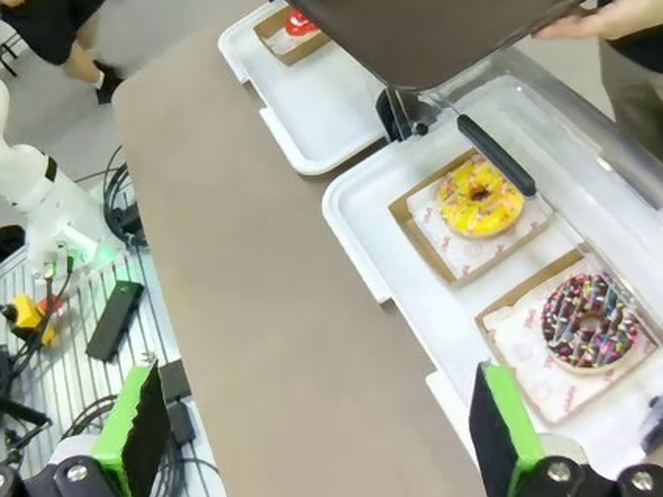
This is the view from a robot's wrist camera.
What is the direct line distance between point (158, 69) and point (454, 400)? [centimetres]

Approximately 87.4 cm.

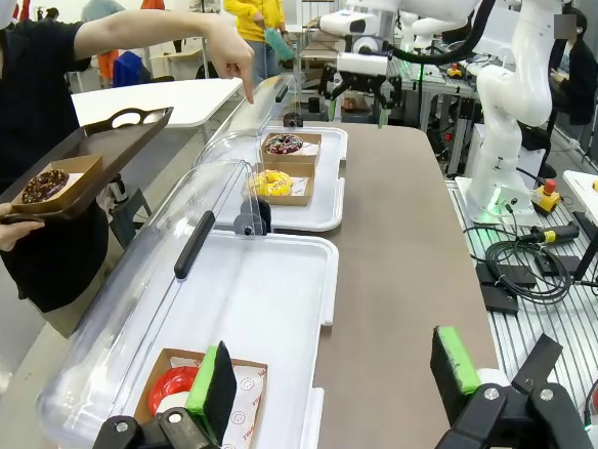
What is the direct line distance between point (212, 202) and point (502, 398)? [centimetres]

Approximately 39.8 cm.

